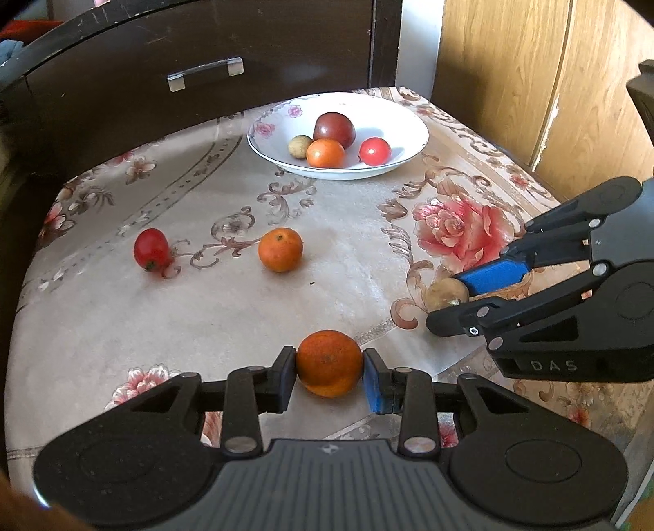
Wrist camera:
The estimated depth of the round orange tangerine at (329, 363) from the camera is 13.8 centimeters.
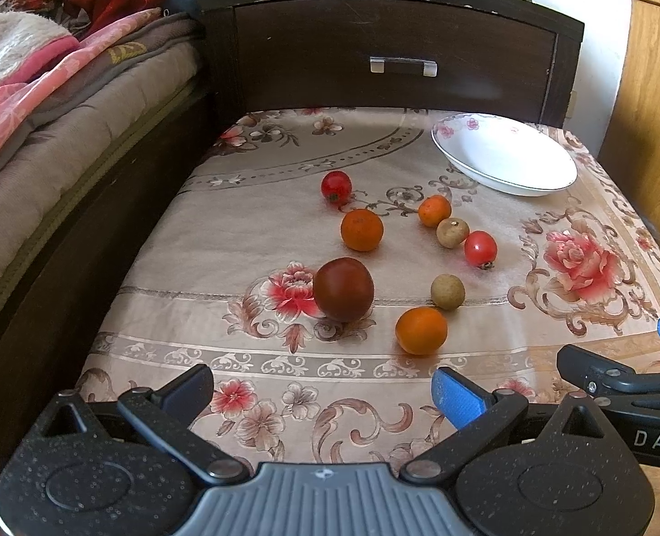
The estimated depth of the counter at (248, 229) from the camera is 30.4 centimeters.
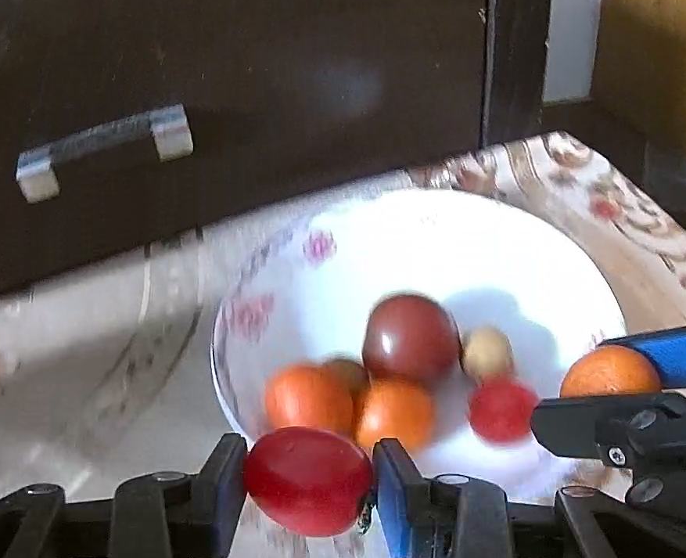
The estimated depth of the spot at (250, 199) from the camera is 33.6 centimeters.
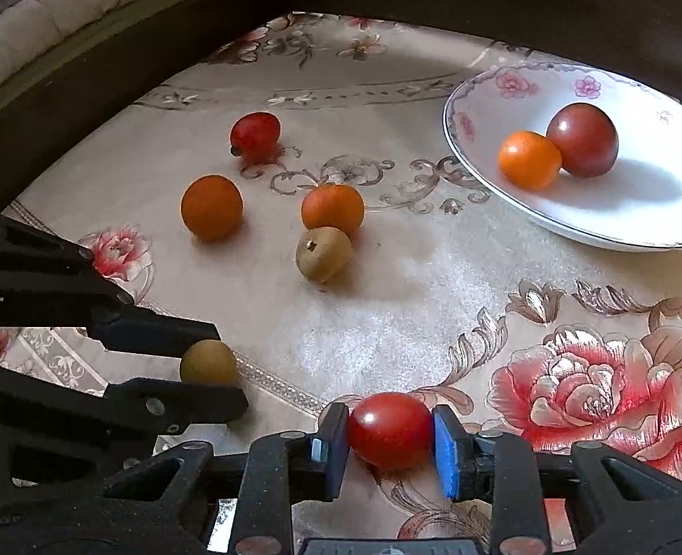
The estimated depth of the shiny red tomato at (389, 430) from the camera is 13.3 centimeters.
